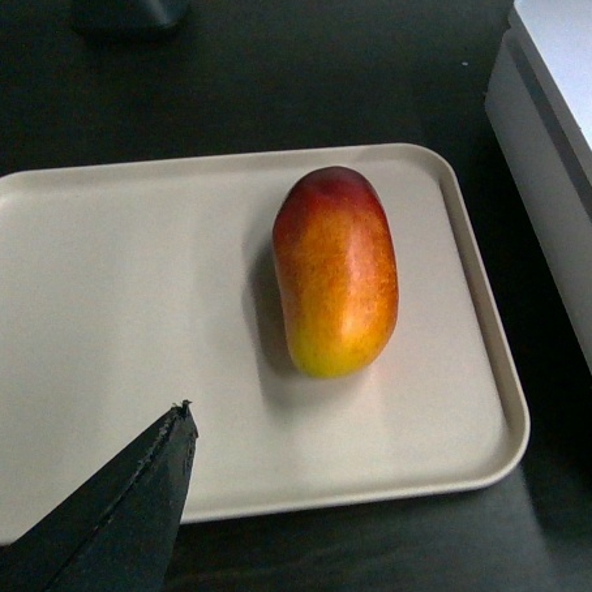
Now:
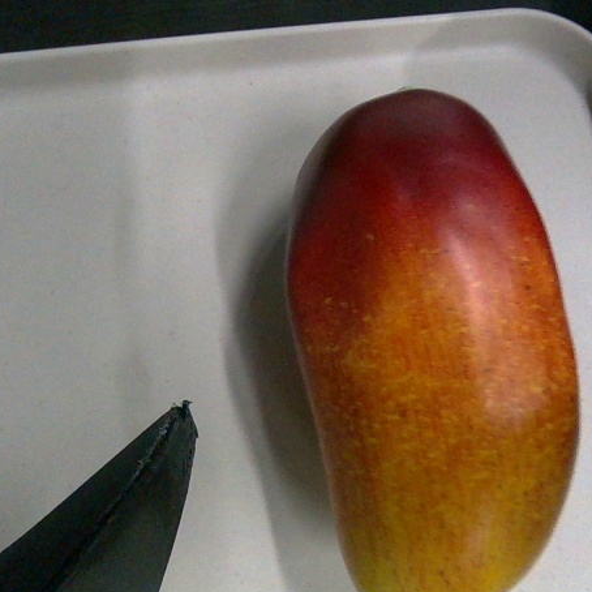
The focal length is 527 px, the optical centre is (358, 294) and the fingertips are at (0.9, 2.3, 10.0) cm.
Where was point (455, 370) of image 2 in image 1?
[333, 251]
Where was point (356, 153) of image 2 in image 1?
[303, 185]
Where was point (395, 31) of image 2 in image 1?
[339, 153]
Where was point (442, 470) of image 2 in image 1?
[326, 287]
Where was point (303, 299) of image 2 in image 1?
[277, 237]
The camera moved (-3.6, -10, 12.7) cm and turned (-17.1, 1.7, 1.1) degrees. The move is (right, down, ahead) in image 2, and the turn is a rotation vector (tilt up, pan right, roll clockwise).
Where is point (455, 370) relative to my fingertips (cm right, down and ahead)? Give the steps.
Same point in image 1: (333, 251)
Lens distortion: small
Without the rotation = (333, 251) rotated by (17.1, -1.7, -1.1) degrees = (312, 84)
Parallax in y = 84 - 370 = -286 px
Pixels from centre = 84 - 294 = -210 px
Depth = (focal length * move down - pixels from centre * move ahead) / parallax = (527 * (-10) - (-210) * 12.7) / (-286) = (-5270 - (-2667)) / (-286) = -2603 / (-286) = 9.1 cm
Right of the camera = (x - centre x) * depth / focal length = (455 - 358) * 9.1 / 527 = 1.7 cm
Down from the camera = (y - centre y) * depth / focal length = (370 - 294) * 9.1 / 527 = 1.3 cm
From the fingertips = (right, down, depth) - fingertips = (1.7, 1.3, 9.1) - (0.9, 2.3, 10.0) = (0.8, -1.0, -0.9) cm
Would closing now pinch that exact spot? maybe
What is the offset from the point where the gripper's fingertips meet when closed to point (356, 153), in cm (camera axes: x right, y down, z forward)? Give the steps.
Same point in image 1: (303, 185)
Lens distortion: small
Without the rotation = (303, 185) rotated by (17.1, -1.7, -1.1) degrees = (276, 5)
Parallax in y = 5 - 153 = -148 px
Pixels from centre = 5 - 294 = -289 px
Depth = (focal length * move down - pixels from centre * move ahead) / parallax = (527 * (-10) - (-289) * 12.7) / (-148) = (-5270 - (-3670.3)) / (-148) = -1599.7 / (-148) = 10.8 cm
Right of the camera = (x - centre x) * depth / focal length = (356 - 358) * 10.8 / 527 = 0.0 cm
Down from the camera = (y - centre y) * depth / focal length = (153 - 294) * 10.8 / 527 = -2.9 cm
From the fingertips = (right, down, depth) - fingertips = (0.0, -2.9, 10.8) - (0.9, 2.3, 10.0) = (-0.9, -5.2, 0.8) cm
Would closing now pinch that exact spot? no
